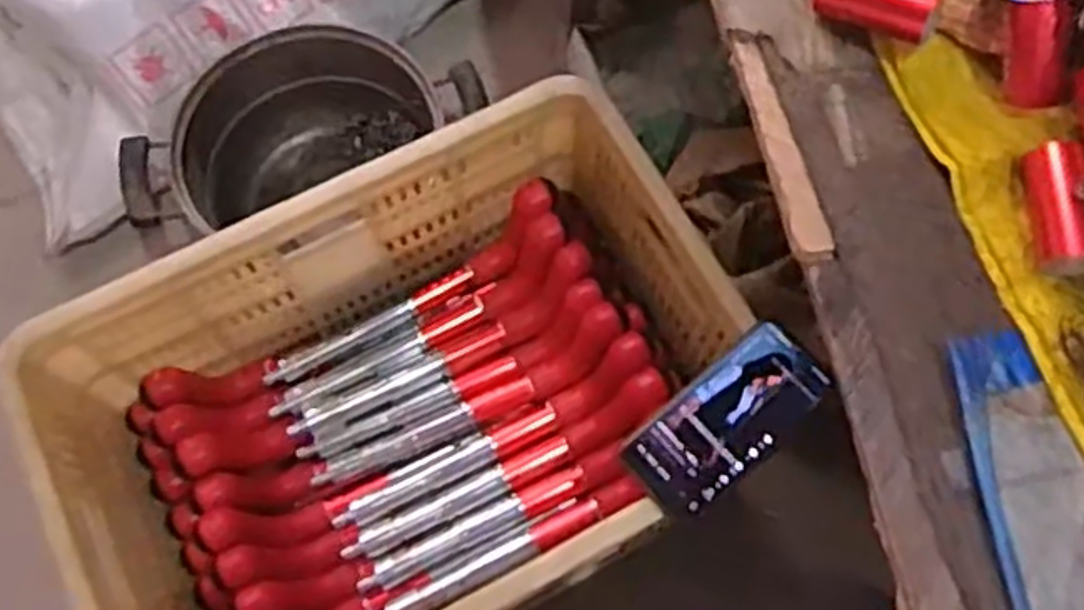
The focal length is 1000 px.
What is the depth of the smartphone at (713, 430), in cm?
73.4
